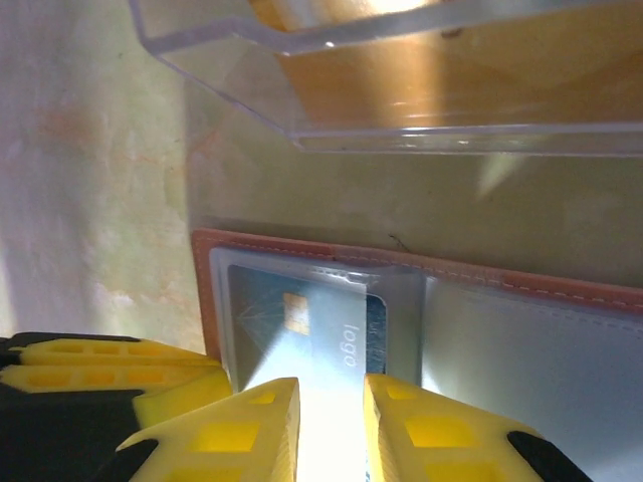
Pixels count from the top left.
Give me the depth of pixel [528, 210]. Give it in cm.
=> 8.0 centimeters.
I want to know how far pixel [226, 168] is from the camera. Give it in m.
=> 0.128 meters.
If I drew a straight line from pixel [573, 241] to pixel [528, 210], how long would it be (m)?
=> 0.010 meters.
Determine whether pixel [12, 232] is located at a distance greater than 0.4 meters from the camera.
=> No.
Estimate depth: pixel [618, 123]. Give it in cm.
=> 6.8 centimeters.
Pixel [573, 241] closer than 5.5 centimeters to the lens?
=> No.
